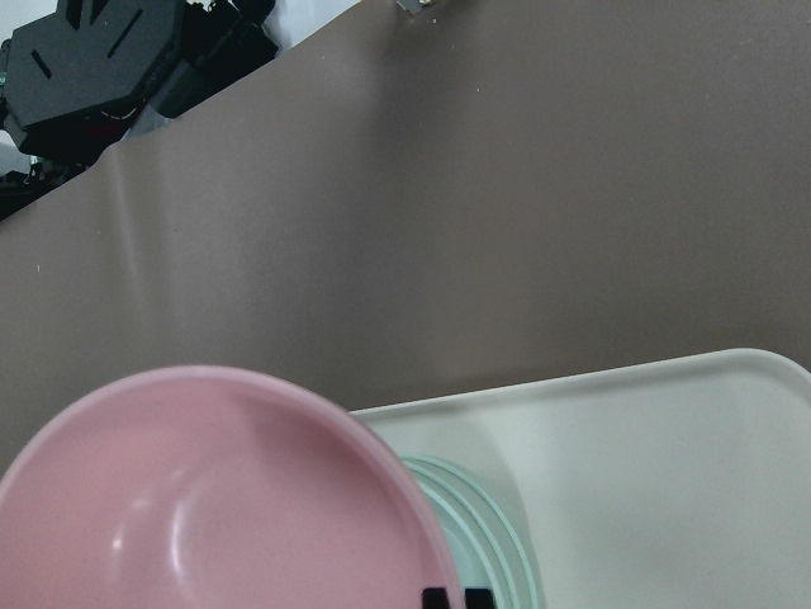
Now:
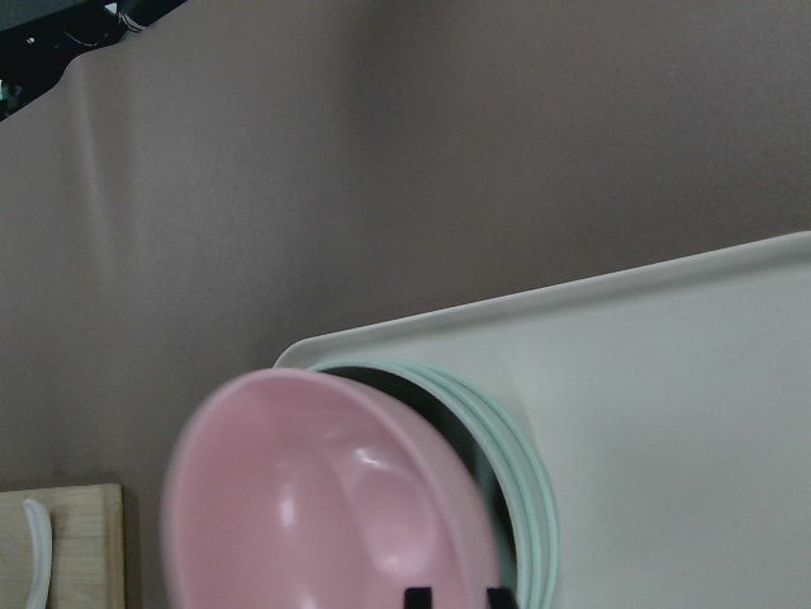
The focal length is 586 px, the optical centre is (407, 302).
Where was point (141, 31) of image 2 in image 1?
[167, 122]
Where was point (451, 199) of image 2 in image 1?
[449, 297]
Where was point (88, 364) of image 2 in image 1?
hidden
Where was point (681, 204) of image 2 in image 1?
[642, 314]
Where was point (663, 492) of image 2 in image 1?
[630, 561]
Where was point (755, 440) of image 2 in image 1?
[704, 520]
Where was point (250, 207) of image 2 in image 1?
[274, 291]
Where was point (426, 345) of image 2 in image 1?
[431, 425]
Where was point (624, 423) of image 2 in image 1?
[597, 500]
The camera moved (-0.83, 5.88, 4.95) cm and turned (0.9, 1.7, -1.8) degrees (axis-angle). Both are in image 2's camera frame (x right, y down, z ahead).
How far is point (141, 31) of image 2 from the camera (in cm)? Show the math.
In image 1: (167, 122)
Lens distortion: small
With the camera's turn undone = (167, 122) rotated by (-0.9, -1.7, 1.8) degrees = (153, 122)
Shift in y = 122 - 31 = 91 px
Pixels from centre = 122 - 302 = -180 px
Depth = (focal length * move down - pixels from centre * move ahead) / shift = (586 * 5.88 - (-180) * 4.95) / 91 = (3445.68 - (-891)) / 91 = 4336.68 / 91 = 47.7 cm
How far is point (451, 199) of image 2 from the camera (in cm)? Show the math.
In image 1: (449, 297)
Lens distortion: small
With the camera's turn undone = (449, 297) rotated by (-0.9, -1.7, 1.8) degrees = (432, 307)
Shift in y = 307 - 199 = 108 px
Pixels from centre = 307 - 302 = 5 px
Depth = (focal length * move down - pixels from centre * move ahead) / shift = (586 * 5.88 - 5 * 4.95) / 108 = (3445.68 - 24.75) / 108 = 3420.93 / 108 = 31.7 cm
